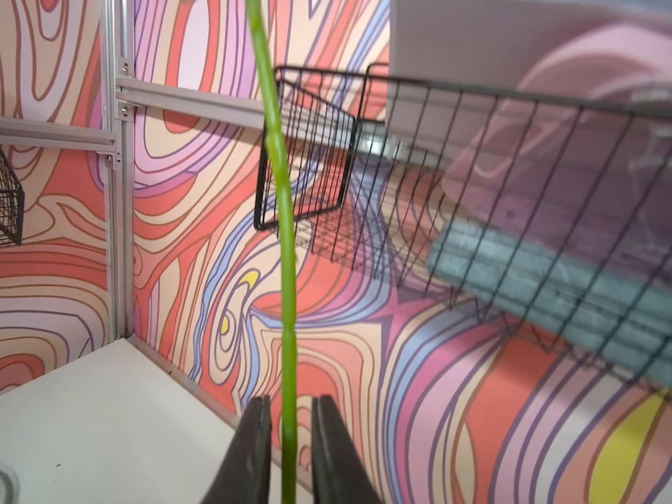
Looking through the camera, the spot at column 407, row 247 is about 34.4 centimeters away.
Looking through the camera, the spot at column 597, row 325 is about 12.6 centimeters away.
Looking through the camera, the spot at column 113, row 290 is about 53.5 centimeters away.
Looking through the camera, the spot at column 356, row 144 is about 30.6 centimeters away.
